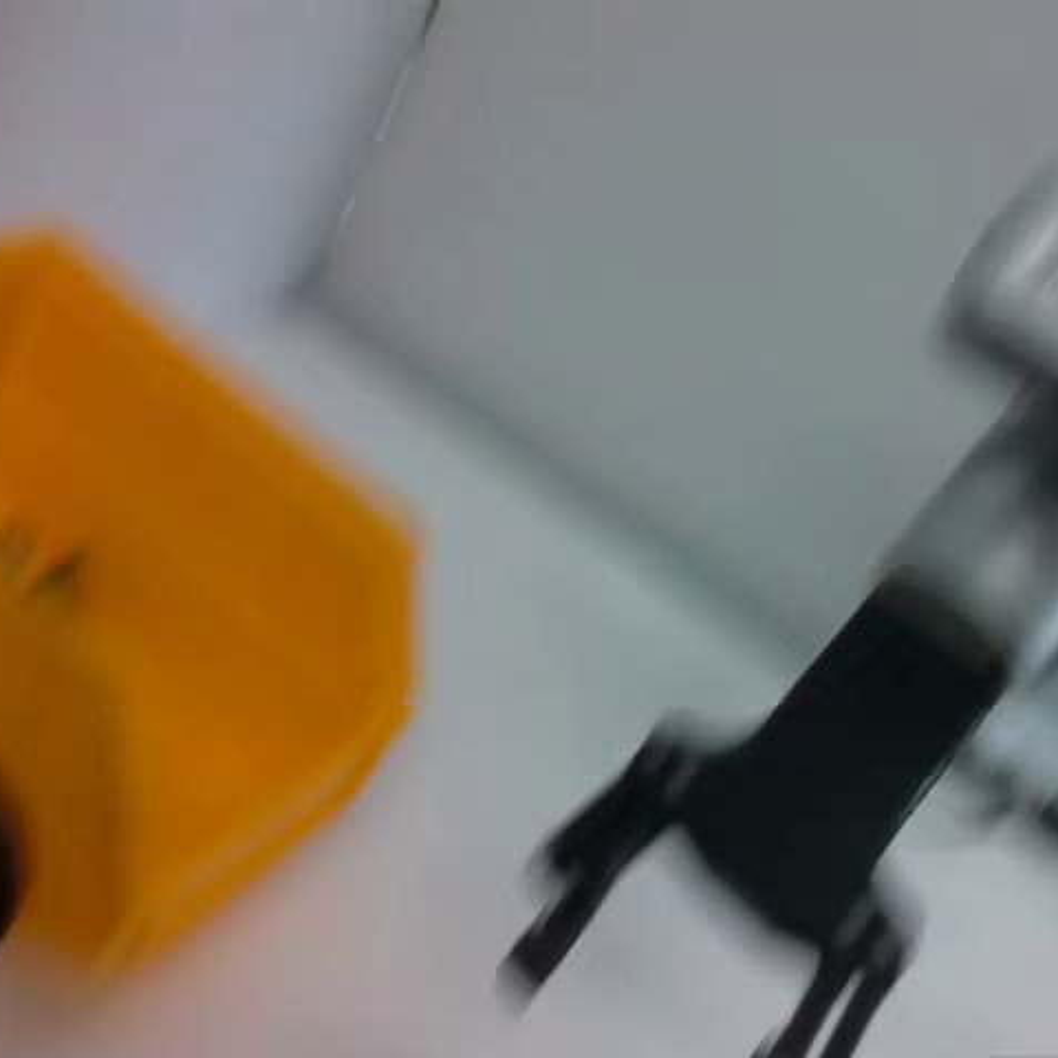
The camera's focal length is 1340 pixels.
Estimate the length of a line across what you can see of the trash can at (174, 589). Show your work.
True size ≈ 20.9 cm
Endpoints: (174, 338), (174, 944)
Size in pixels = 944 - 338 = 606 px
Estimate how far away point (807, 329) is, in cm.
75.4
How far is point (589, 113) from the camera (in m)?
0.742
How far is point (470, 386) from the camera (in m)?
0.776
